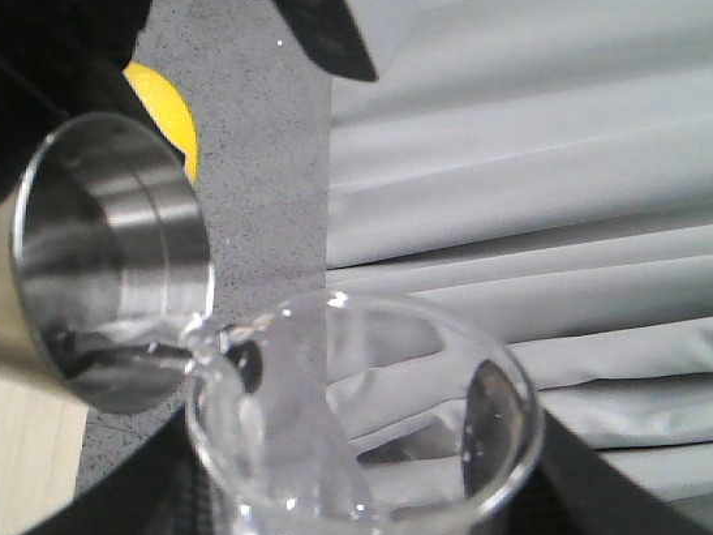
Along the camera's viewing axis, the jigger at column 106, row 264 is 0.114 m out.
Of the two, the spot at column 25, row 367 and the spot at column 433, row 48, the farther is the spot at column 433, row 48.
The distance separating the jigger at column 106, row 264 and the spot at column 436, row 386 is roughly 0.062 m.
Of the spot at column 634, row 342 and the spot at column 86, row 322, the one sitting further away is the spot at column 634, row 342.
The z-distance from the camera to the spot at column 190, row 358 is 0.115 m.
